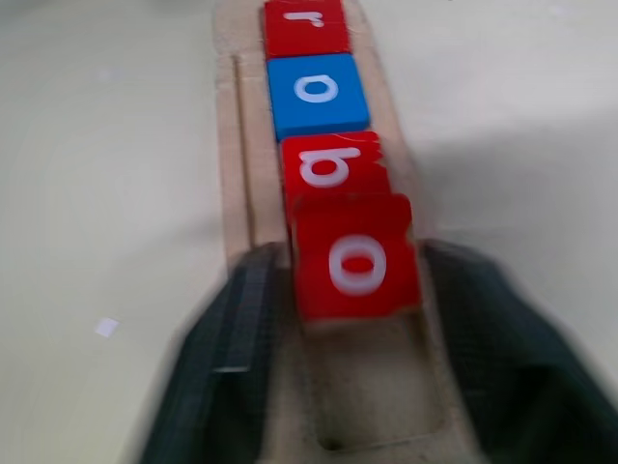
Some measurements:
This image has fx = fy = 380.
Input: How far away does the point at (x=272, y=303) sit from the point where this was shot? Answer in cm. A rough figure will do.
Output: Approximately 8 centimetres.
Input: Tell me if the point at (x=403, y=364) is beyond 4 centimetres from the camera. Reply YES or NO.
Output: YES
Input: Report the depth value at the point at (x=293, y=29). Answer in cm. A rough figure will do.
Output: Maybe 14 centimetres.
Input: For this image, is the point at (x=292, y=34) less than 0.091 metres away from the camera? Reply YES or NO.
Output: NO
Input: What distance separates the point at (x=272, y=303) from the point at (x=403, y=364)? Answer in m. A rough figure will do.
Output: Around 0.04 metres, point to point.
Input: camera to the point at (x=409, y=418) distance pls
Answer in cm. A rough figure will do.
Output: Maybe 9 centimetres.
